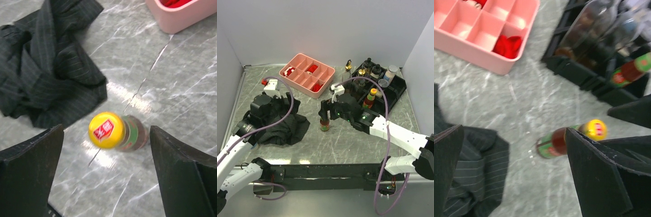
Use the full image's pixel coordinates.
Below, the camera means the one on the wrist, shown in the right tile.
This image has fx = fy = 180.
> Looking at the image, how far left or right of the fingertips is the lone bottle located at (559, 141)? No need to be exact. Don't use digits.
Right seven centimetres
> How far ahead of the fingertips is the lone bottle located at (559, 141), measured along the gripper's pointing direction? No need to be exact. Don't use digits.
Nine centimetres
